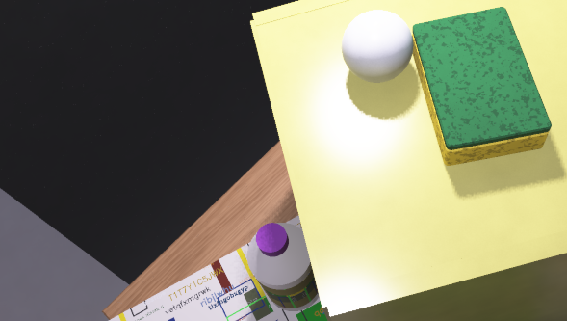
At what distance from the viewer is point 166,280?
751 mm

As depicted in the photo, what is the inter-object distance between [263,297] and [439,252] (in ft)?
1.165

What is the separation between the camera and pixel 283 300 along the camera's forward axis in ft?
2.182

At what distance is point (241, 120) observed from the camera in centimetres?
137.4

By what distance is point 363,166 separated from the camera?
1.448ft

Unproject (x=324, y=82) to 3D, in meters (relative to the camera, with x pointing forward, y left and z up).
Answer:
(0.480, -0.032, 0.061)

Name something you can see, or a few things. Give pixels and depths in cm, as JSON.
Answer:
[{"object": "sponge", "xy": [478, 87], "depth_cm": 42.1}, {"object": "ball", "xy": [377, 46], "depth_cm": 43.0}, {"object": "bottle", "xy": [283, 266], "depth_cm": 60.5}]

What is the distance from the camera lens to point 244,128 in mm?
1405

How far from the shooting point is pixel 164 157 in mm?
1247

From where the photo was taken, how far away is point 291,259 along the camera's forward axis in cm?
60.6

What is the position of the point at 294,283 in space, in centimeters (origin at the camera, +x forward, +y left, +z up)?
(62.1, -1.1, -12.4)

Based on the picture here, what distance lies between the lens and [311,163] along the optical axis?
1.474 ft
